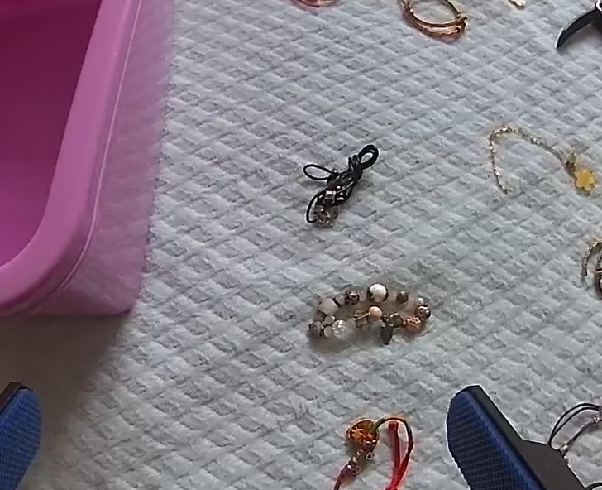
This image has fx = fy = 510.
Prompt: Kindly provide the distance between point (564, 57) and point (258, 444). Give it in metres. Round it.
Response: 0.43 m

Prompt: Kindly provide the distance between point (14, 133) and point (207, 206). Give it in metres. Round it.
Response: 0.19 m

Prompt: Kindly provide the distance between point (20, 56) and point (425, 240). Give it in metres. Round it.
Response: 0.39 m

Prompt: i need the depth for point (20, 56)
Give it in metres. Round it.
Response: 0.40 m

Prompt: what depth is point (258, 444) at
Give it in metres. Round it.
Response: 0.32 m

